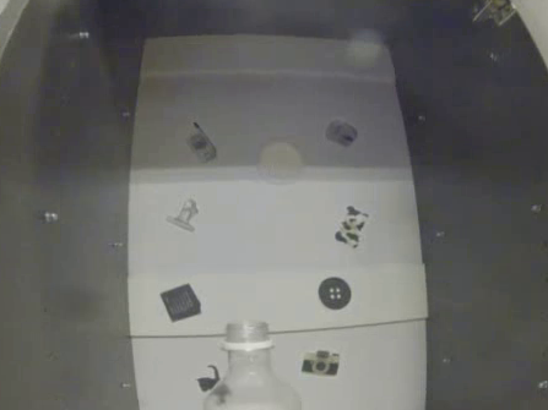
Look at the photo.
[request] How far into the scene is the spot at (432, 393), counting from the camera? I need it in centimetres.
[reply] Roughly 40.0 centimetres from the viewpoint.
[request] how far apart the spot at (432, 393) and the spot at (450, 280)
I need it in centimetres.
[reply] I get 16.6 centimetres.
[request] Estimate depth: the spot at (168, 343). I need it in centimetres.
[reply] The depth is 39.8 centimetres.
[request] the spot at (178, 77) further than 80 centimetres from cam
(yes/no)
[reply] no
